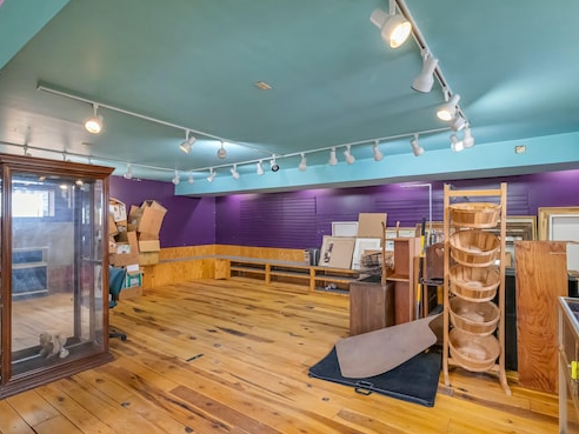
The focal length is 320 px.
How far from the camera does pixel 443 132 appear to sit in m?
3.84

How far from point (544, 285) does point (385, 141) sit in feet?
7.99

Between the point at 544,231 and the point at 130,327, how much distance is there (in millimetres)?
6010

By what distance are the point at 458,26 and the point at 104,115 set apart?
3222 millimetres

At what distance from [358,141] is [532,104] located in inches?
75.1

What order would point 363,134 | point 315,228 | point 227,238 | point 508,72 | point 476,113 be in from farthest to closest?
point 227,238, point 315,228, point 363,134, point 476,113, point 508,72

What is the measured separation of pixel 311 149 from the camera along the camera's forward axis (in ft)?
15.8

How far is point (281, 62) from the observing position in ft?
7.48

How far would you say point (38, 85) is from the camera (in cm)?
263

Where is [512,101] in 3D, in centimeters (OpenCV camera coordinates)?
(201, -103, 290)

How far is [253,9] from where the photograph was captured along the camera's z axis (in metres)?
1.73

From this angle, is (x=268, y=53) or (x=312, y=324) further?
(x=312, y=324)

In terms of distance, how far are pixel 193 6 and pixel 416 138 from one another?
9.79ft

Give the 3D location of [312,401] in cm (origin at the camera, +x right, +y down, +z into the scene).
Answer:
(19, 149, 255)

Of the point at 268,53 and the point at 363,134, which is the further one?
the point at 363,134

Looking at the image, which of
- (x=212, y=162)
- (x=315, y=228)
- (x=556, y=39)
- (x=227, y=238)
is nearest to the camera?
(x=556, y=39)

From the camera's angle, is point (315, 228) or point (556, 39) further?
point (315, 228)

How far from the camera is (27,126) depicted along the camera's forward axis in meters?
3.69

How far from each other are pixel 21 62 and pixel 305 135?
107 inches

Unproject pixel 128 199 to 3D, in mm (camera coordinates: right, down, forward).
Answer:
(-3506, -376, 7170)

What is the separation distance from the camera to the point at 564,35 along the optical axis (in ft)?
6.27

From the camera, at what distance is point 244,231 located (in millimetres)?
8263

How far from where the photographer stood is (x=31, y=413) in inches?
96.2
